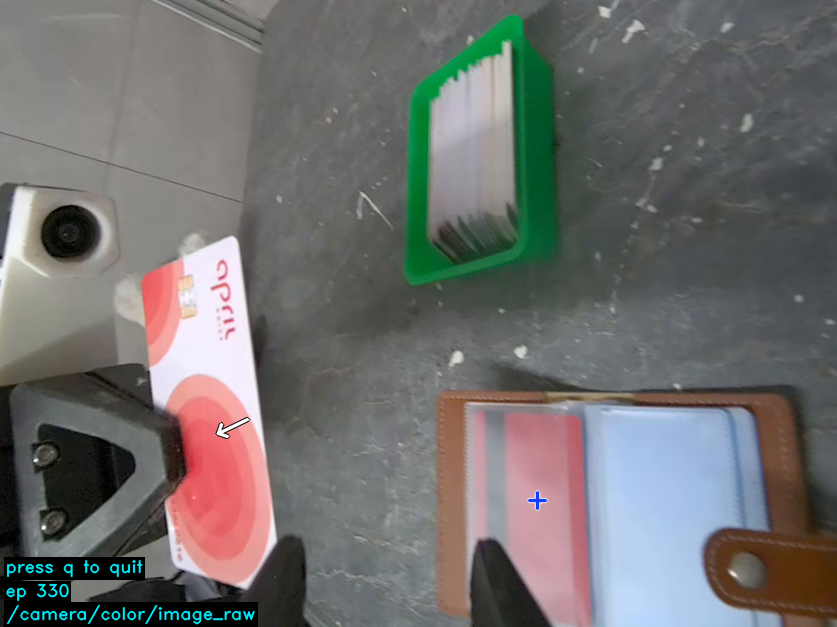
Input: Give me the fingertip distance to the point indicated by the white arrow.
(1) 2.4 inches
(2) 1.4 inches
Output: (1)
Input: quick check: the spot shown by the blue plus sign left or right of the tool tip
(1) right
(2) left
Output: (1)
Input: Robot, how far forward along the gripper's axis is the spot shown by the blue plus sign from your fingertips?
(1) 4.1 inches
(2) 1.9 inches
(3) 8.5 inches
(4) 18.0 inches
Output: (1)
